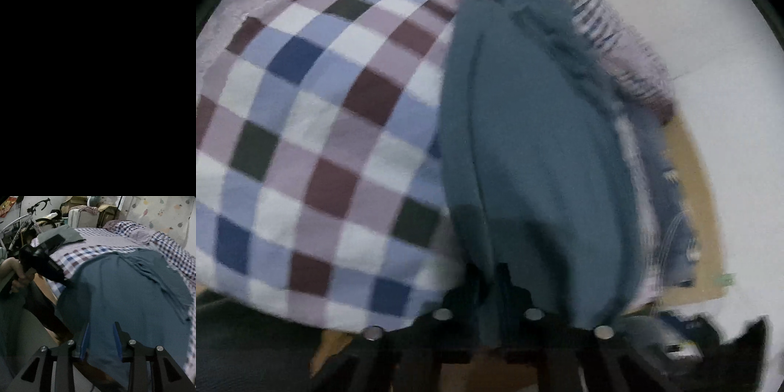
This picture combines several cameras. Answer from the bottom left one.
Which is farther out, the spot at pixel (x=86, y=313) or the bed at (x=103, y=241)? the bed at (x=103, y=241)
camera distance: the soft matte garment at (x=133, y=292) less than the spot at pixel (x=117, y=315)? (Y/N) N
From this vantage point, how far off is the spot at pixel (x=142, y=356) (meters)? approximately 0.052 m
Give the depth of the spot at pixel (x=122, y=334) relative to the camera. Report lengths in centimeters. approximately 8.4 cm
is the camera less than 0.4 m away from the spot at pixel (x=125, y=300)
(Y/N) Y
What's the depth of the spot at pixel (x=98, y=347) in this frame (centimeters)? approximately 17.7 cm
